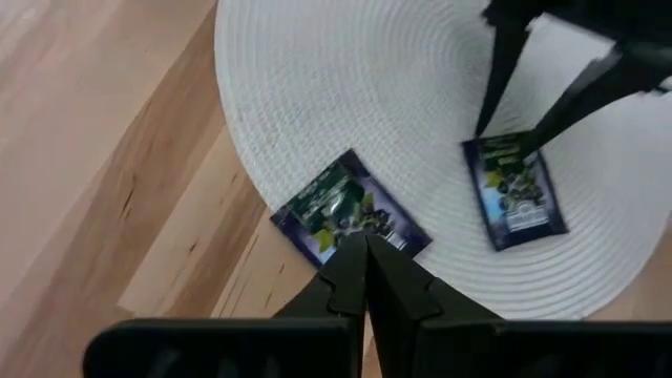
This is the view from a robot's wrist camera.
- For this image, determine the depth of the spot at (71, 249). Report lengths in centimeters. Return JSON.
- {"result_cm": 17.1}
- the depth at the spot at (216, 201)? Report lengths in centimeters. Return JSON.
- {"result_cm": 19.3}
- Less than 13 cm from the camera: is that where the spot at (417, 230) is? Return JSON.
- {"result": false}
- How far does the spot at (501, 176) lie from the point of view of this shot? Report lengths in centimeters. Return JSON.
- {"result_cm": 23.7}
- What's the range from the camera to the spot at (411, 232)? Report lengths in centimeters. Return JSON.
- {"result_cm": 21.4}
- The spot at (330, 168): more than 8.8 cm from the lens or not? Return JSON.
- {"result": true}
